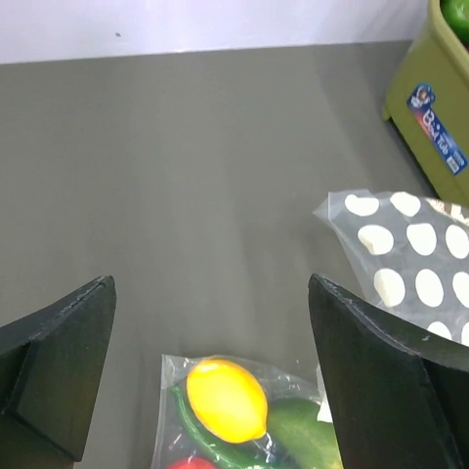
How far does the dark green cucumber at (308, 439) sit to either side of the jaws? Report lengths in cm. 9.1 to the right
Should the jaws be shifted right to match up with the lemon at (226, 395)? Yes.
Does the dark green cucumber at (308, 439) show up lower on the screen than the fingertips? Yes.
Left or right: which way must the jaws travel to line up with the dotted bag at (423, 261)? right
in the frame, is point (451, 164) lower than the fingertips No.
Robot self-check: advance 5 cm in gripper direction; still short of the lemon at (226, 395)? No.
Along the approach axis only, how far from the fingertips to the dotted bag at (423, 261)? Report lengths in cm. 10.3
